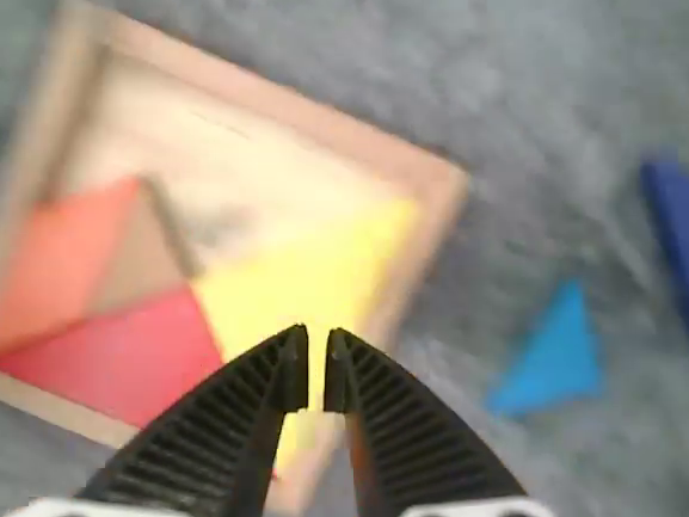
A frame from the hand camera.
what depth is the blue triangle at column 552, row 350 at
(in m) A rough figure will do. 0.16 meters
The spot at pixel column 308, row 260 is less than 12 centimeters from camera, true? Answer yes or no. no
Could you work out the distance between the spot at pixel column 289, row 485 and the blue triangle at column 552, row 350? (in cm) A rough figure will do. 9 centimeters
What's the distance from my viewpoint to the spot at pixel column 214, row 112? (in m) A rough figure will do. 0.16 meters
